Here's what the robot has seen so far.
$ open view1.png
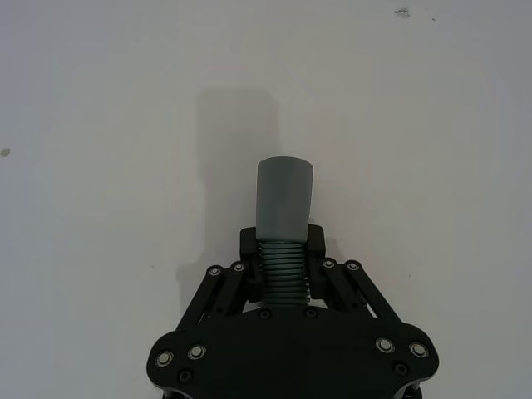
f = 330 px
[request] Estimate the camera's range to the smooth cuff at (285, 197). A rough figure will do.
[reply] 165 mm
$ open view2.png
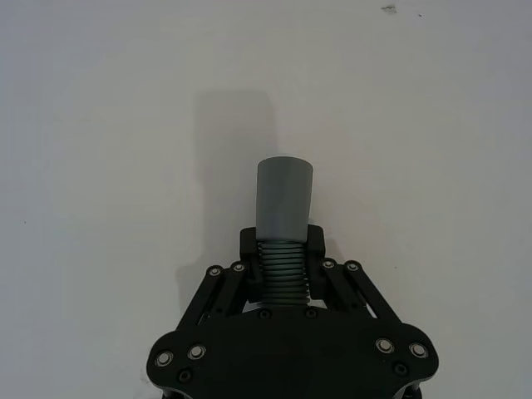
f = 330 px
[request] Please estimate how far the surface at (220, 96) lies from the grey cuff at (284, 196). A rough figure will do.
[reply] 79 mm
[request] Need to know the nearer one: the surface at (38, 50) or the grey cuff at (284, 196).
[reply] the grey cuff at (284, 196)
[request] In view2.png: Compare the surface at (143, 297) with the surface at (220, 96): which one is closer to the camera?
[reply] the surface at (143, 297)
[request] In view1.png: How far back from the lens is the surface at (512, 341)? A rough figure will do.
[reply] 174 mm
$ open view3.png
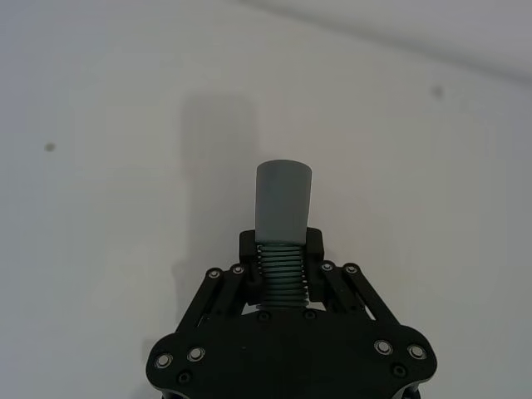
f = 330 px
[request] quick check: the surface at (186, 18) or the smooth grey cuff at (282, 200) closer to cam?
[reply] the smooth grey cuff at (282, 200)
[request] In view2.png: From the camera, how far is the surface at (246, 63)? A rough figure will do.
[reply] 205 mm
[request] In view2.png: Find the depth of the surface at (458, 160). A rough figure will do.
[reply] 195 mm
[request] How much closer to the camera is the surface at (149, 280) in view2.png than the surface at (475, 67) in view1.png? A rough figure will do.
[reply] 30 mm
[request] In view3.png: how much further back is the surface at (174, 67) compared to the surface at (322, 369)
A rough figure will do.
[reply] 114 mm
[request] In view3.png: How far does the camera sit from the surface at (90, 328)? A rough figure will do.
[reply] 168 mm
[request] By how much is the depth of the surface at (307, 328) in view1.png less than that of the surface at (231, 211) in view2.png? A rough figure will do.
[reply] 79 mm
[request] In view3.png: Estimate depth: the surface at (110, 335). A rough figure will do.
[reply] 169 mm
